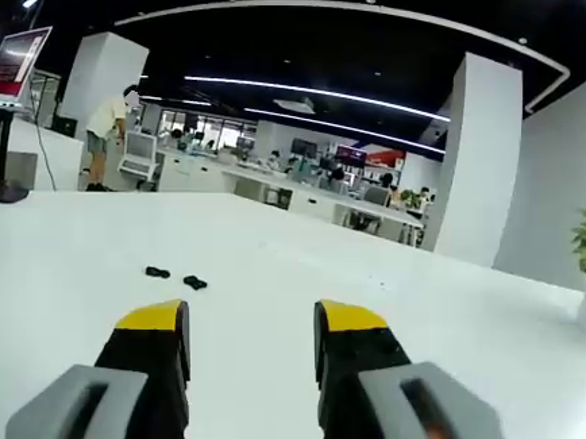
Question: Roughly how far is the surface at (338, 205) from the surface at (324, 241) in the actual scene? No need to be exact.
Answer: ~1.9 meters

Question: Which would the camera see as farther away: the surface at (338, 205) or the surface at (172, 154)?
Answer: the surface at (172, 154)

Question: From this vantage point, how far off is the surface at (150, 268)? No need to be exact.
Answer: ~0.4 meters

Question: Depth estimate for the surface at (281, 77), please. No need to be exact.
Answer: ~4.4 meters

